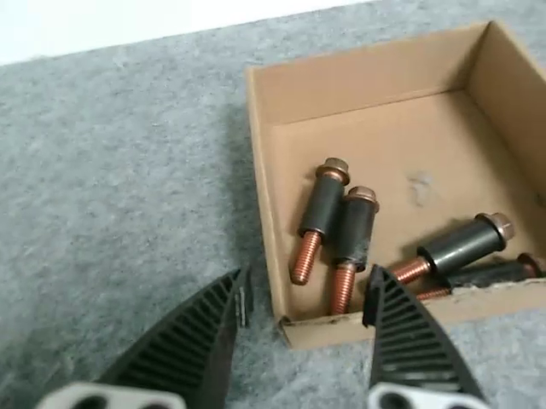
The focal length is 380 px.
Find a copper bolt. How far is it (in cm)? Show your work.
Pixel: (311, 239)
Edges: (297, 284), (314, 232)
Size in pixels = √((314 − 297)² + (284 − 232)²) = 55 px
Physical size ≈ 2.8 cm
Depth = focal length × physical size / size in pixels = 380 × 2.8 / 55 = 19.3 cm
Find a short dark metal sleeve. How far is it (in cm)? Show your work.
Pixel: (325, 199)
Edges: (307, 203), (336, 213)
Size in pixels = √((336 − 307)² + (213 − 203)²) = 31 px
Physical size ≈ 1.7 cm
Depth = focal length × physical size / size in pixels = 380 × 1.7 / 31 = 20.8 cm
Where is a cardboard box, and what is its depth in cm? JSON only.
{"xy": [444, 106], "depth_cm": 26.0}
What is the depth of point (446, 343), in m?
0.089
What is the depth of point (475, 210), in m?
0.212
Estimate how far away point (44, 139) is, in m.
0.295
